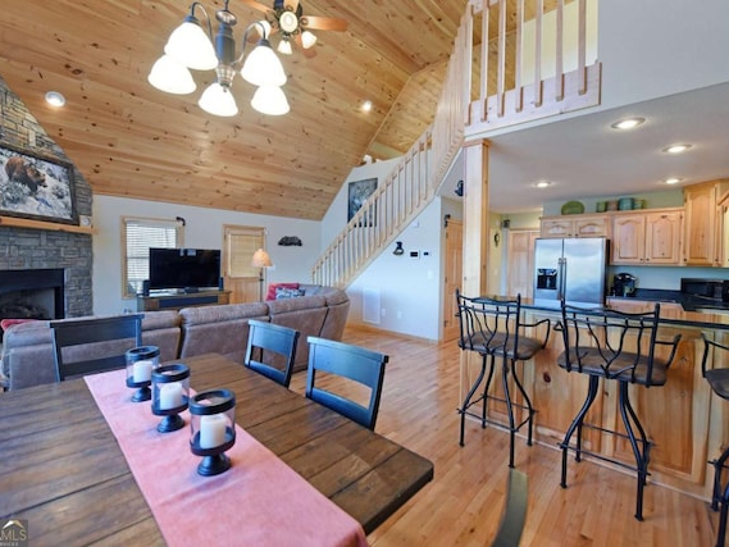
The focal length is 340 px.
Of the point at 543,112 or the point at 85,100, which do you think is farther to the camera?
the point at 85,100

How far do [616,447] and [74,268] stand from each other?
6.31m

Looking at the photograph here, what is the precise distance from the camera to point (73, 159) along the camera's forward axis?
14.8ft

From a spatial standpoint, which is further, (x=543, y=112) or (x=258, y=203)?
(x=258, y=203)

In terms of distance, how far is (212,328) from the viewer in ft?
9.89

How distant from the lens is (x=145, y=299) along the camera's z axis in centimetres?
518

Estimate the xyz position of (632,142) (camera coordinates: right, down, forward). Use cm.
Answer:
(220, -107, 286)

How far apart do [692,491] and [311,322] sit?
321 cm

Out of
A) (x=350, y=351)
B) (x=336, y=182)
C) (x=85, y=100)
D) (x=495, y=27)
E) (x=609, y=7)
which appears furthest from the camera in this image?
(x=336, y=182)

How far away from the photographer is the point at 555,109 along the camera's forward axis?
239 centimetres

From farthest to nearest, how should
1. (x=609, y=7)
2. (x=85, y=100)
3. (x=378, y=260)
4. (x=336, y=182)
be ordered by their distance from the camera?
(x=336, y=182) > (x=378, y=260) > (x=85, y=100) > (x=609, y=7)

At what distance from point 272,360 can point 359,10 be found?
4447 millimetres

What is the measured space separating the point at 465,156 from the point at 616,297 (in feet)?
11.4

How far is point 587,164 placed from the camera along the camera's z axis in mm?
3512

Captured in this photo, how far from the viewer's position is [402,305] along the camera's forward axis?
19.4 feet

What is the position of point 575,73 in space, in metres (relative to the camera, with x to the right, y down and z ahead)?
(1.41, -1.34, 2.32)

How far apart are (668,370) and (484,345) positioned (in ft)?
3.43

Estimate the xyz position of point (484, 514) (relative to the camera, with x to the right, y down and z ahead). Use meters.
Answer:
(0.64, 1.29, 1.84)

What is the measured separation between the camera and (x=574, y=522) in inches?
71.4

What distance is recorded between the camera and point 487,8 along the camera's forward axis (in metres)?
2.70

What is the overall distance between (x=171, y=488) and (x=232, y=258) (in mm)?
6317

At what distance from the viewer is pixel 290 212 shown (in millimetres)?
7441

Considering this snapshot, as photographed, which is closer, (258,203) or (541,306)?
(541,306)
